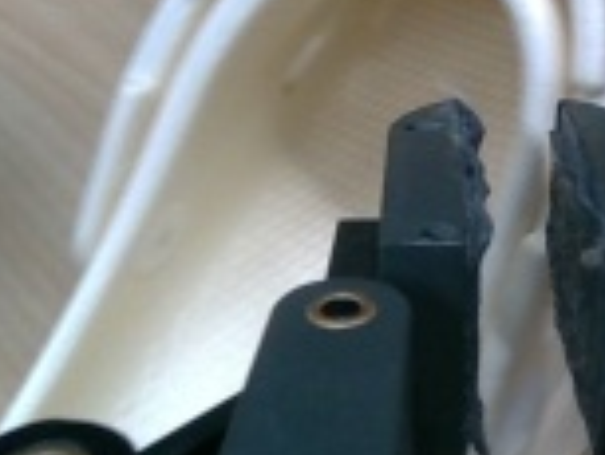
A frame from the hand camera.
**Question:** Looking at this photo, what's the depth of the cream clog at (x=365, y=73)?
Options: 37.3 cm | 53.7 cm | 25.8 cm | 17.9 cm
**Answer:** 17.9 cm

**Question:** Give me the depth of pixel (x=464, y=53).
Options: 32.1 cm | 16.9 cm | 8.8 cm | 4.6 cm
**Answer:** 16.9 cm

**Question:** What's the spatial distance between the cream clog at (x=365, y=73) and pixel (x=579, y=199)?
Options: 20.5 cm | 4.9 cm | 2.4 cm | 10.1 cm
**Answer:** 10.1 cm

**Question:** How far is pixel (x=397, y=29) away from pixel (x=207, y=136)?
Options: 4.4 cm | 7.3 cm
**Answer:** 4.4 cm

